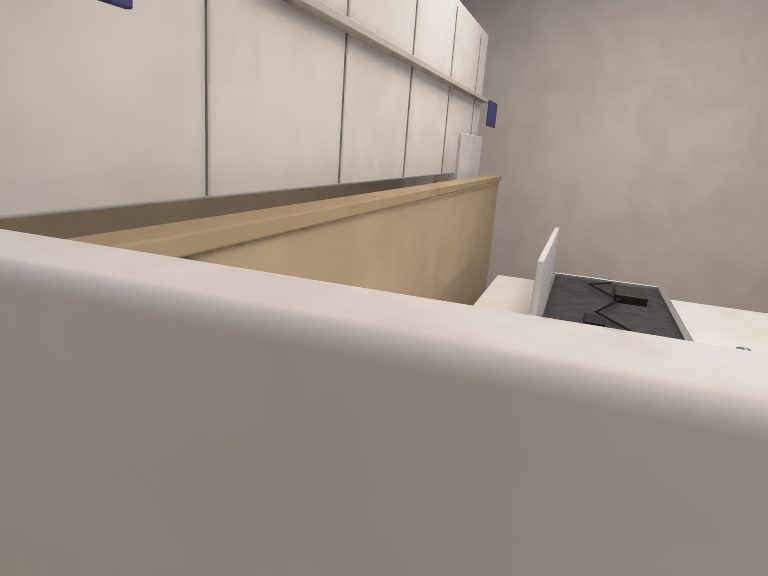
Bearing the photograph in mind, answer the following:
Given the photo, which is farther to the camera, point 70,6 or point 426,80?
point 426,80

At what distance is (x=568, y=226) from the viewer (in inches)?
170.05

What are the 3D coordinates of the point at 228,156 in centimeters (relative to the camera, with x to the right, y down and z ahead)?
(-33.0, -27.9, 119.5)

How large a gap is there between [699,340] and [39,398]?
7.700 ft

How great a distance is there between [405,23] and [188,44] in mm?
1268

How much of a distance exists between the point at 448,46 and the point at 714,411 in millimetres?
2822

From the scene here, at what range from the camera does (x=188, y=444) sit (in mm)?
216

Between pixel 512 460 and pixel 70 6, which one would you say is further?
pixel 70 6

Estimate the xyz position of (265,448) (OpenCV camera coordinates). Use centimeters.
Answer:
(-4.3, 5.8, 20.4)

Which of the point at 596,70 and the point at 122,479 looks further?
the point at 596,70

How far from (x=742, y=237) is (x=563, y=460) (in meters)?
4.52

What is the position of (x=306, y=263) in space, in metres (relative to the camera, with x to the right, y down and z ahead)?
(-0.164, -0.052, 1.194)

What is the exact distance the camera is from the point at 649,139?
13.158 ft

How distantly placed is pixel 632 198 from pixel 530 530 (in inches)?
173.02

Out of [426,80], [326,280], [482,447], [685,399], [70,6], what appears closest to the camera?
[685,399]

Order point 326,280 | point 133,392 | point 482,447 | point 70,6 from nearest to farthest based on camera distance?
point 482,447
point 133,392
point 70,6
point 326,280

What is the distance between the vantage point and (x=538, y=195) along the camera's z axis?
4.35 metres

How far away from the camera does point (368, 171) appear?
6.451 ft

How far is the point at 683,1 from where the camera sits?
377.2cm

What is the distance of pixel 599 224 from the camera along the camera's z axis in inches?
166.98

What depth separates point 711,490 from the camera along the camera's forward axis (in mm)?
154

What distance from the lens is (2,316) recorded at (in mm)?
236

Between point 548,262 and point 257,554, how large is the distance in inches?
88.12
